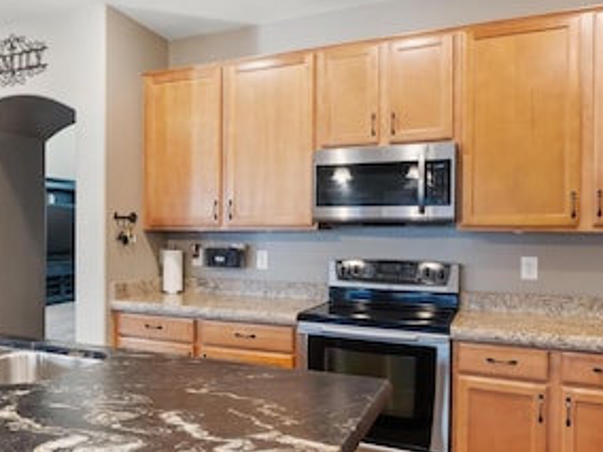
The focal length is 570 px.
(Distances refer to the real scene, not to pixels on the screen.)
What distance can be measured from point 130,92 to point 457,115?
206 cm

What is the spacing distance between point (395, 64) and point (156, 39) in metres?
1.81

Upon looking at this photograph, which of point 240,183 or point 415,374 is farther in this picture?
point 240,183

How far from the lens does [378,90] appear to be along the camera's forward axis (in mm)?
3258

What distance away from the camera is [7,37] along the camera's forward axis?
3.73 m

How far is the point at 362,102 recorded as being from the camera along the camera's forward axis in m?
3.30

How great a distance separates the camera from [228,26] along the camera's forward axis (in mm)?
3916

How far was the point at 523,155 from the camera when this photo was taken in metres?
3.00

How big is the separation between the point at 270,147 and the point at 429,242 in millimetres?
1105

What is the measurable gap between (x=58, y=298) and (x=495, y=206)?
25.7 ft

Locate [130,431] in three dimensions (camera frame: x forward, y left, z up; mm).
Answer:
(1185, 373, -444)

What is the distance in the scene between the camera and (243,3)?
3541mm

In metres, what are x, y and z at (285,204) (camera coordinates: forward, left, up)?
(3.45, 0.12, 0.13)

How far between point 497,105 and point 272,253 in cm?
163

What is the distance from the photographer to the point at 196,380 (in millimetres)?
1599

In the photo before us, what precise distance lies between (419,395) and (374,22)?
2.24m

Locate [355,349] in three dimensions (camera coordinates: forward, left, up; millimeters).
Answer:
(2926, -255, -626)

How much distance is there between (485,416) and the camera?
8.98 ft

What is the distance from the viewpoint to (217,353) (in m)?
3.21

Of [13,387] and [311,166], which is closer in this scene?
[13,387]

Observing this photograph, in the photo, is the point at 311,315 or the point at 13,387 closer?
the point at 13,387

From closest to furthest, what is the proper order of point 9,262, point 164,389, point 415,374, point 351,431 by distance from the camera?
point 351,431, point 164,389, point 415,374, point 9,262

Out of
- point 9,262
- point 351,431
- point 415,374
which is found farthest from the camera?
point 9,262
